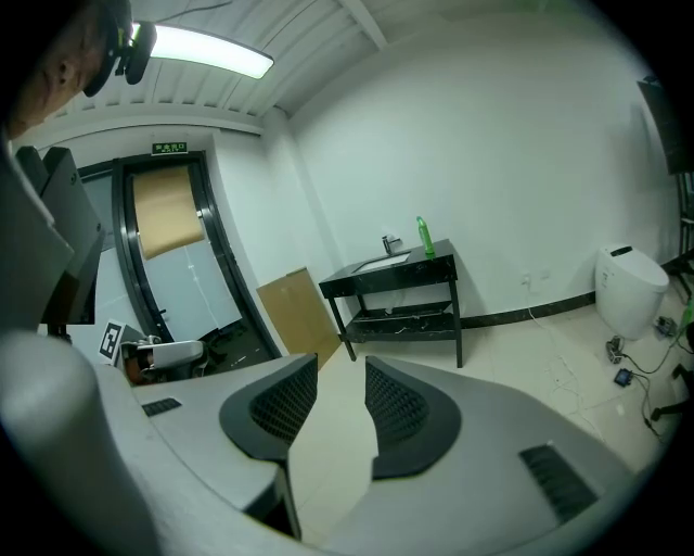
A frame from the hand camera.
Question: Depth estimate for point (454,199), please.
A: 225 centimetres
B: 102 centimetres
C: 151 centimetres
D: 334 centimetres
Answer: B

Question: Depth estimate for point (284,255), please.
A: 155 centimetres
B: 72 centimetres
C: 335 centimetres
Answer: A

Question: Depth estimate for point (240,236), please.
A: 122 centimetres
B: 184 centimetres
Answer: A

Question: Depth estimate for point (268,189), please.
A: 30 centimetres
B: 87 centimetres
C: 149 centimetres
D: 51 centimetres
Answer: C

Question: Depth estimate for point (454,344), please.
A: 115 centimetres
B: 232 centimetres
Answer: A

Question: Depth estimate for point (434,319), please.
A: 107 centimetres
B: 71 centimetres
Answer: A

